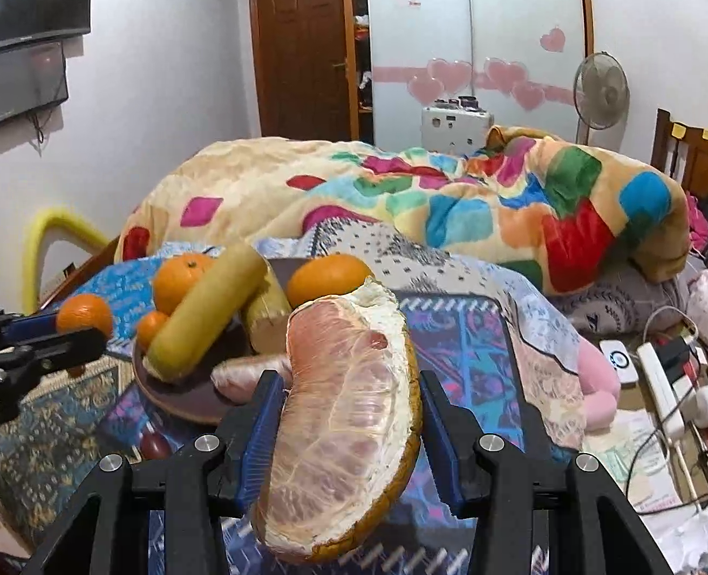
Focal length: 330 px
> Please tell me the depth of point (548, 54) as seen from the camera. Use m.
~1.40m
> Tell me the distance between the camera and point (576, 132). Use m.
~1.61m
> What distance separates point (197, 47) from point (501, 34)? Use m.
~1.94m
> farther from camera: point (501, 34) or point (195, 58)?
point (195, 58)
> Give the 3D distance separating point (548, 54) and point (475, 285). Use m.
~2.10m
> Please determine how far apart point (467, 42) and point (576, 132) are. Use m.
~0.87m
